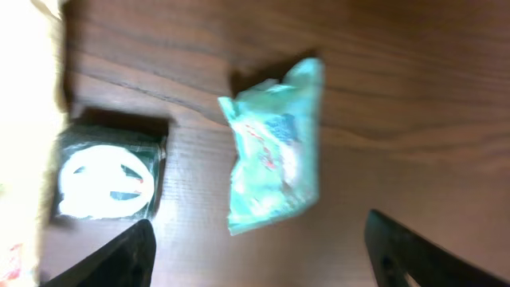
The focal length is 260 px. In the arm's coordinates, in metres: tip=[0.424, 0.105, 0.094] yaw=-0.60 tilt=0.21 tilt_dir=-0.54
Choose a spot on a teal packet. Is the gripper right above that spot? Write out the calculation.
Teal packet: pixel (272, 114)
Going straight down, the gripper lands at: (222, 128)
Gap right in the image ≈ 0.028 m
Gap up in the image ≈ 0.021 m
Image right, in the arm's axes = (cos(yaw), sin(yaw)) = (cos(-0.60), sin(-0.60)) = (0.825, -0.565)
Image up, in the arm's axes = (-sin(yaw), cos(yaw)) = (0.565, 0.825)
Move = gap right × image right + gap up × image up = 0.028 × (0.825, -0.565) + 0.021 × (0.565, 0.825) = (0.035, 0.002) m
New position = tip + move = (0.424, 0.105) + (0.035, 0.002) = (0.459, 0.107) m
Length of the move = √(0.035² + 0.002²) = 0.035 m
Lined up (within 0.02 m)? 0.035 ≥ 0.02, so no
